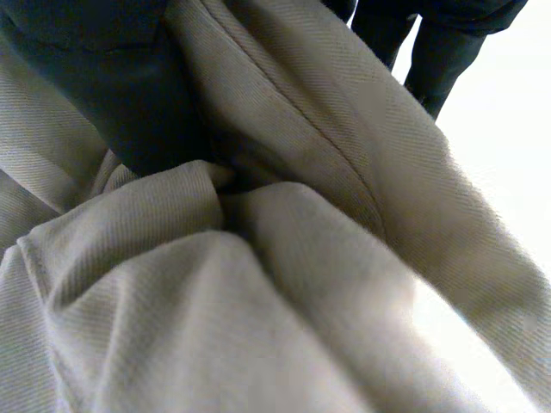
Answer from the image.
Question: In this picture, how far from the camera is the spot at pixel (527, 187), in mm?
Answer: 610

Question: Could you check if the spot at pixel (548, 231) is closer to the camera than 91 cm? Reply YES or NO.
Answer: YES.

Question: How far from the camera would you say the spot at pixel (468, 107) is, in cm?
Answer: 68.7

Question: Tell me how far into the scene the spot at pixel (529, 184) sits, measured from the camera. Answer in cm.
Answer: 61.2

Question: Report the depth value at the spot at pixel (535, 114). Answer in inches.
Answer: 26.8

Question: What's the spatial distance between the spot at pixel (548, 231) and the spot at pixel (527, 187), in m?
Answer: 0.085

